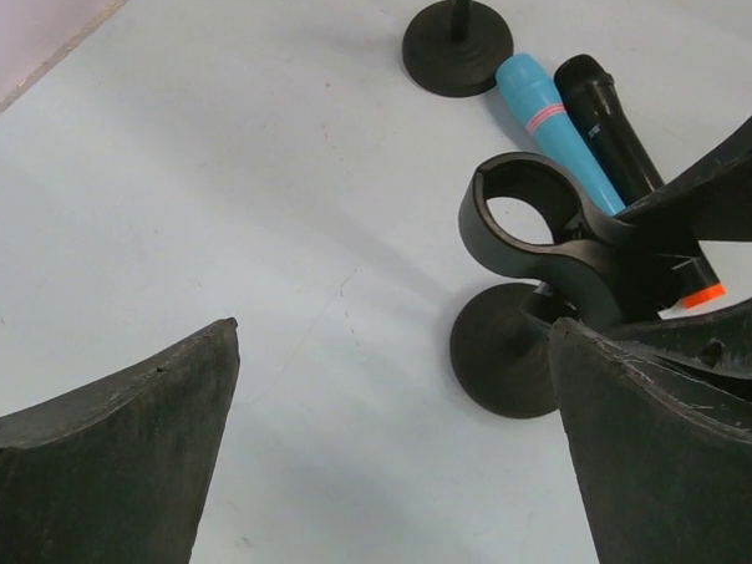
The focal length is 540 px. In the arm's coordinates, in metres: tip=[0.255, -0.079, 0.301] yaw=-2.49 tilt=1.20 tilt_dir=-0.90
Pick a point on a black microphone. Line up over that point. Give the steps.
Black microphone: at (589, 100)
Spot straight below the gripper: (418, 409)
Gap right in the image ≈ 0.155 m
Gap up in the image ≈ 0.259 m
Image right, in the arm's axes = (cos(yaw), sin(yaw)) = (cos(-2.49), sin(-2.49)) = (-0.795, -0.606)
Image up, in the arm's axes = (-sin(yaw), cos(yaw)) = (0.606, -0.795)
Move = gap right × image right + gap up × image up = 0.155 × (-0.795, -0.606) + 0.259 × (0.606, -0.795) = (0.034, -0.300) m
New position = tip + move = (0.255, -0.079) + (0.034, -0.300) = (0.289, -0.379) m
Distance to move = √(0.034² + (-0.300)²) = 0.302 m
Already lined up (within 0.02 m)? 0.302 ≥ 0.02, so no
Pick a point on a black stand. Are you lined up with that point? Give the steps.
Black stand: at (457, 46)
Spot straight below the gripper: (418, 409)
Gap right in the image ≈ 0.044 m
Gap up in the image ≈ 0.339 m
Image right, in the arm's axes = (cos(yaw), sin(yaw)) = (cos(-2.49), sin(-2.49)) = (-0.795, -0.606)
Image up, in the arm's axes = (-sin(yaw), cos(yaw)) = (0.606, -0.795)
Move = gap right × image right + gap up × image up = 0.044 × (-0.795, -0.606) + 0.339 × (0.606, -0.795) = (0.170, -0.296) m
New position = tip + move = (0.255, -0.079) + (0.170, -0.296) = (0.425, -0.375) m
Distance to move = √(0.170² + (-0.296)²) = 0.341 m
Lined up (within 0.02 m)? 0.341 ≥ 0.02, so no
